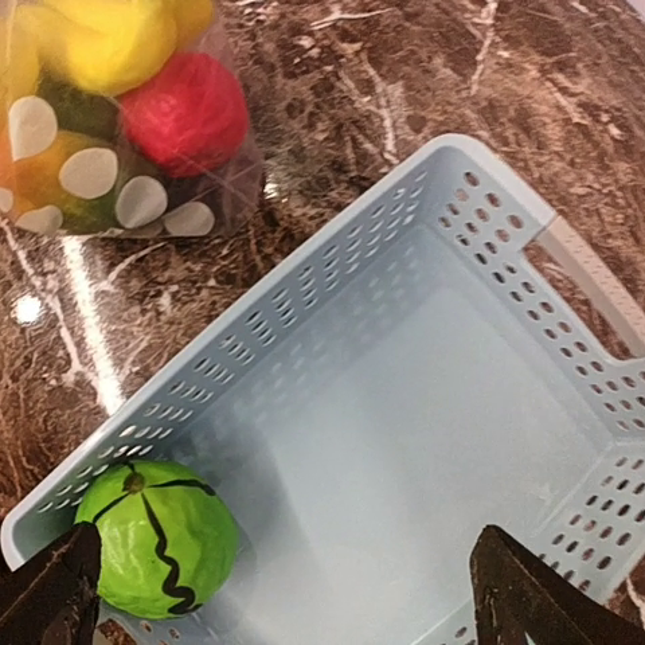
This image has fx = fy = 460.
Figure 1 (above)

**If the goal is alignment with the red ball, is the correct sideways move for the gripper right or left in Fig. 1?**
left

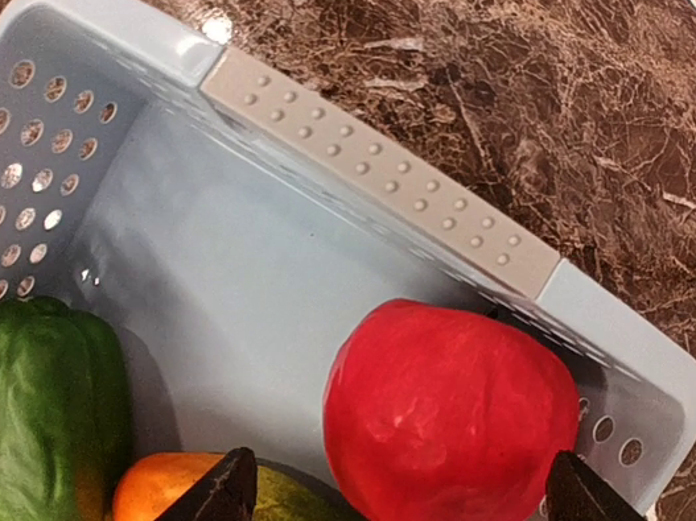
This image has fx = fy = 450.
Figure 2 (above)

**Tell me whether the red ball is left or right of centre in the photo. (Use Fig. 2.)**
right

